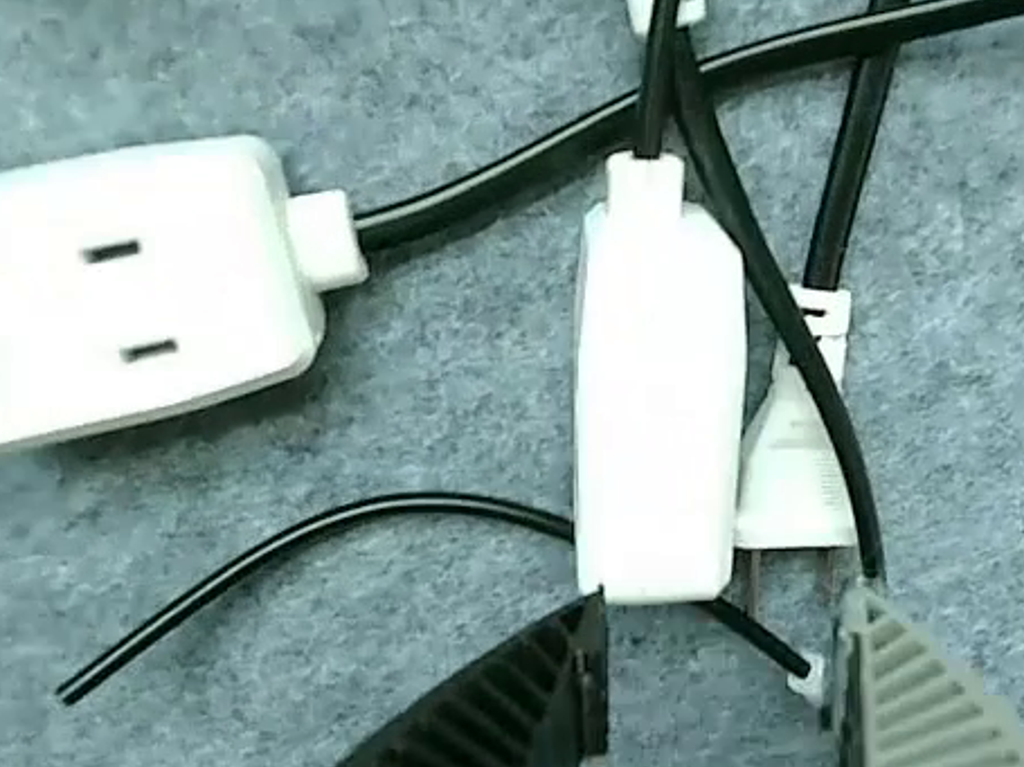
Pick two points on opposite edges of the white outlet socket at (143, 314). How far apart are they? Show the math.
Physical span ≈ 3.1 cm
Edges: (112, 152), (163, 417)
Span in pixels = √((163 − 112)² + (417 − 152)²) = 270 px
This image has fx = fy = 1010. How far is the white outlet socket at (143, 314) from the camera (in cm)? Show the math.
Distance from the camera = focal length × physical span / span in pixels = 1010 × 3.1 / 270 = 11.6 cm
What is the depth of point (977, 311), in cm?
15.5
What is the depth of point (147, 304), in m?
0.12
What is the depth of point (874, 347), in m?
0.16
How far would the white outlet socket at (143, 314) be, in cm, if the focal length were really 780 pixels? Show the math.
Distance from the camera = focal length × physical span / span in pixels = 780 × 3.1 / 270 = 9.0 cm
